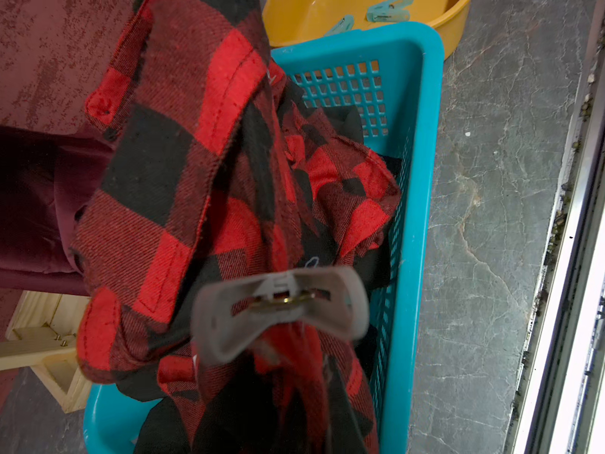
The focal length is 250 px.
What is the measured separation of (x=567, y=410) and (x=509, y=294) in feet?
0.26

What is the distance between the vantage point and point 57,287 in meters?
0.25

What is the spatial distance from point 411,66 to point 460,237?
144mm

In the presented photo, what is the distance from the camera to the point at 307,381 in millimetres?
72

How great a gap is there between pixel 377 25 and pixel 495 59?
148 mm

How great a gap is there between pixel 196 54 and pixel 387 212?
12.8 cm

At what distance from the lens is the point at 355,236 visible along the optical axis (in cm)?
16.9

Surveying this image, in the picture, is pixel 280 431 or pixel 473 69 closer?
pixel 280 431

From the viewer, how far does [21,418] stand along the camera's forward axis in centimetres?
46.4

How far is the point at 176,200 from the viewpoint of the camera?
9.8 cm

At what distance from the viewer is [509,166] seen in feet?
0.73

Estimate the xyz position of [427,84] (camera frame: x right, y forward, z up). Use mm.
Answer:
(83, 164, 88)

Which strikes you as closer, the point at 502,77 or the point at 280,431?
the point at 280,431

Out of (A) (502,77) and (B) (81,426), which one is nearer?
(A) (502,77)

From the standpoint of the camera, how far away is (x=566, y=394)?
0.578 ft

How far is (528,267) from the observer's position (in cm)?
20.0

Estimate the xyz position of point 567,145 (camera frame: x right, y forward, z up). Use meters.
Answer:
(0.230, 0.206, 0.066)
